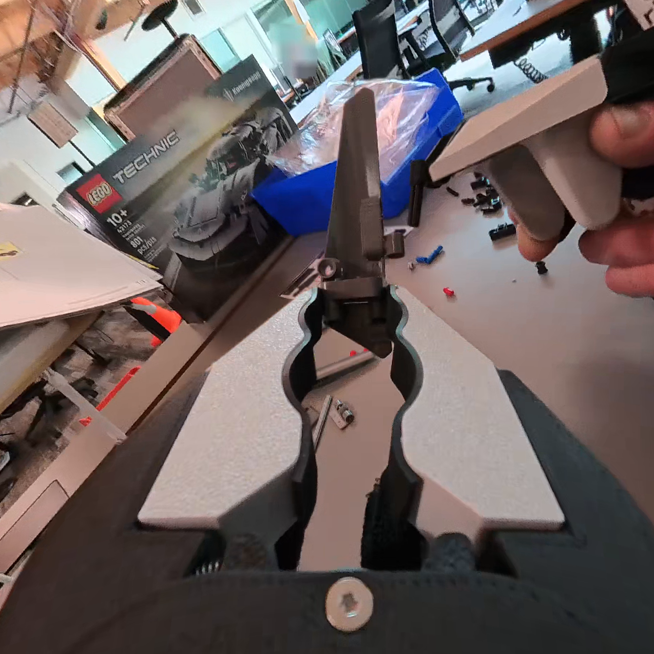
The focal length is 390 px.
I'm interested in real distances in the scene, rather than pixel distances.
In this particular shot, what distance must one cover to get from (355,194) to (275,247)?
617mm

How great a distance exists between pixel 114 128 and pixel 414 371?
3.321 feet

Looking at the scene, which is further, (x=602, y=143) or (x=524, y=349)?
(x=524, y=349)

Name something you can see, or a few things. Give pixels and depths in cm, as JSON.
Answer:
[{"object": "dark grey lego assembly", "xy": [355, 193], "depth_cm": 13.8}, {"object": "blue bin", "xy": [290, 199], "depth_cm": 62.9}, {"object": "lego box", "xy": [188, 209], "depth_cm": 63.9}]

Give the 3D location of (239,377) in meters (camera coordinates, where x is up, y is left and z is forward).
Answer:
(-0.012, 0.020, 0.093)

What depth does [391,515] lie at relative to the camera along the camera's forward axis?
0.733ft

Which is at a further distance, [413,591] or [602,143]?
[602,143]

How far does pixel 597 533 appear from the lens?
5.7 cm

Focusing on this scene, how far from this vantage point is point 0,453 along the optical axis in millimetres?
3664

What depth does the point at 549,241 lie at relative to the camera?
0.18 m

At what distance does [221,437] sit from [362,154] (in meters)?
0.10

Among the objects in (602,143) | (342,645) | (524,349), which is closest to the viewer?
(342,645)

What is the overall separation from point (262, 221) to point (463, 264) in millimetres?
448

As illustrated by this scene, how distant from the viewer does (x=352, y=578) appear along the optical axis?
5.1cm

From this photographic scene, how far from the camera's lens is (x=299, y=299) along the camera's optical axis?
12.4cm

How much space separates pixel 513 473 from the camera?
6.7cm

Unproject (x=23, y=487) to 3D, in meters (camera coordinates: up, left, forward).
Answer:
(-1.133, 2.127, 2.906)

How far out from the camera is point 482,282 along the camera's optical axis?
33.0 cm
